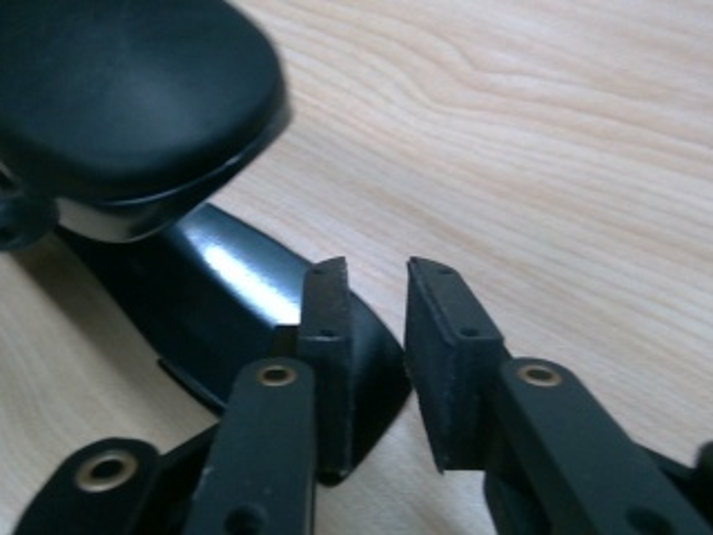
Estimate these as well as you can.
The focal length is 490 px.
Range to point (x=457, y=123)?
18.3 centimeters
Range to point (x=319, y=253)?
15.9 centimeters
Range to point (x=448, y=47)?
20.7 centimeters
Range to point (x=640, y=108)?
17.8 centimeters
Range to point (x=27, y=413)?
13.9 centimeters
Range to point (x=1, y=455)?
13.3 centimeters
